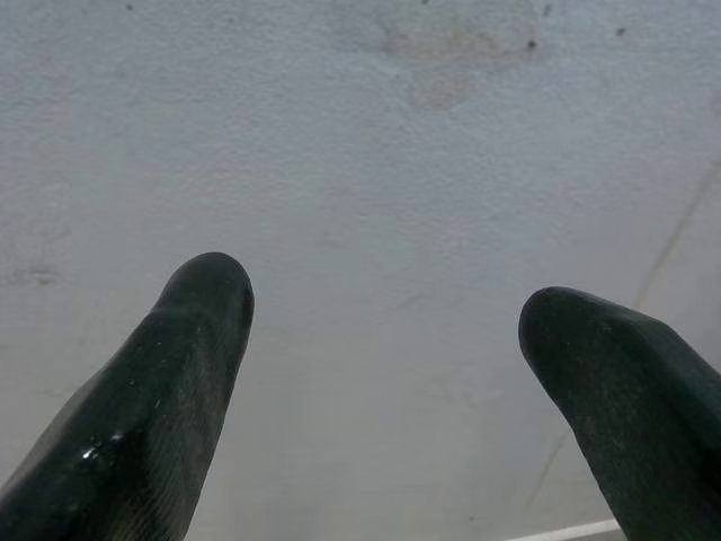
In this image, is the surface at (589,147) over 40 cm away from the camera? no
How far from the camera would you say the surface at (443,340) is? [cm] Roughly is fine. 40
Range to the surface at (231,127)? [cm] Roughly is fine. 26
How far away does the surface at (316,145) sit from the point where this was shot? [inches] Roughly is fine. 11
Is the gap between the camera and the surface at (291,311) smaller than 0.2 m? no
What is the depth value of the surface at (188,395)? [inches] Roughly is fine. 3
